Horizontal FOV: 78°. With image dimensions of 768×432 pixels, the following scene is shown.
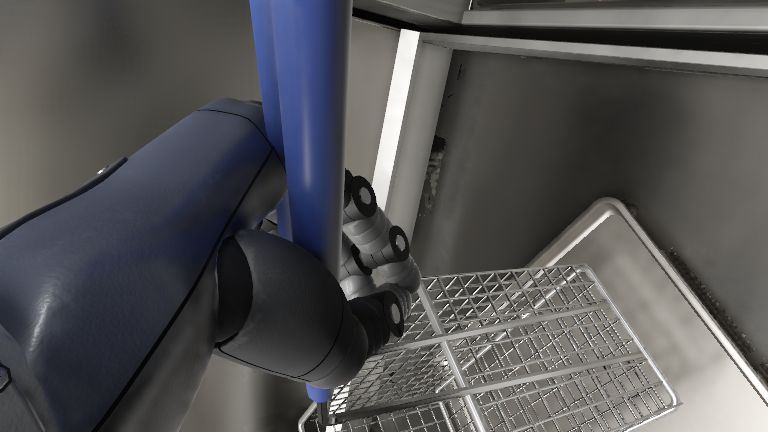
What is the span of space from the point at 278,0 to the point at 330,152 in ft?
0.098

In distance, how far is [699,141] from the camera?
436mm

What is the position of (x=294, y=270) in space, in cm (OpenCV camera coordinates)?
(-1.9, 1.2, 10.3)

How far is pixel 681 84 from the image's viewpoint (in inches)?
17.71

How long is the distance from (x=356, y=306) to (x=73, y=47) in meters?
0.531

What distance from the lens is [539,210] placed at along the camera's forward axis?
589 mm

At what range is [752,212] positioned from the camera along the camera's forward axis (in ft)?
1.313

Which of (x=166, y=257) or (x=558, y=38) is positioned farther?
(x=558, y=38)

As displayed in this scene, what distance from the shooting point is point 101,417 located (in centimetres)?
6.5

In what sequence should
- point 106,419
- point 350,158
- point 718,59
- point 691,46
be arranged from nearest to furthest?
point 106,419
point 718,59
point 691,46
point 350,158

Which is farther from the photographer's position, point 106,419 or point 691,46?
point 691,46

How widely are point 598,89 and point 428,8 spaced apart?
236mm

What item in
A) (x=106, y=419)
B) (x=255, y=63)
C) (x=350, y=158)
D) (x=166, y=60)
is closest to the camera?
(x=106, y=419)

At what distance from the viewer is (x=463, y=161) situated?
71.0cm

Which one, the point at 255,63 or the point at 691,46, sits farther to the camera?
the point at 255,63

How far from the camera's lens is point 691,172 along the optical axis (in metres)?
0.441

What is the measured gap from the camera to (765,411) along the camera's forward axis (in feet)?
1.278

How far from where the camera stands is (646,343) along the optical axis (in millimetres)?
473

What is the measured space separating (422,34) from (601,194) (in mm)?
342

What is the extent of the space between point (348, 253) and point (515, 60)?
52.2 cm

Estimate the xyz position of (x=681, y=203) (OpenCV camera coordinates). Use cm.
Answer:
(27.8, -1.2, 44.8)

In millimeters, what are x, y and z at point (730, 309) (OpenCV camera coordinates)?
(299, 81, 413)

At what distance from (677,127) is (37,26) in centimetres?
64.5
